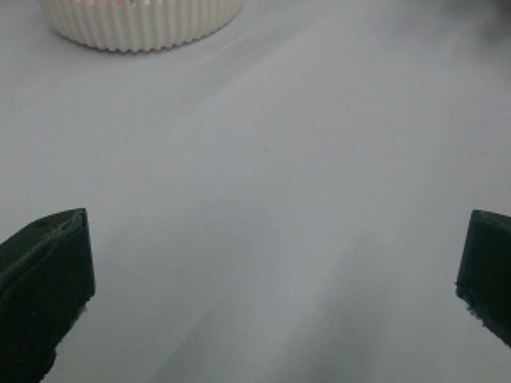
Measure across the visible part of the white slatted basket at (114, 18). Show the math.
Real span: about 11.7 cm
Edges: (48, 20), (230, 20)
Span in pixels = 230 - 48 = 182 px
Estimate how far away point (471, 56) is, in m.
0.266
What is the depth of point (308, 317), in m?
0.140
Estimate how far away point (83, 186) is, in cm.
17.2
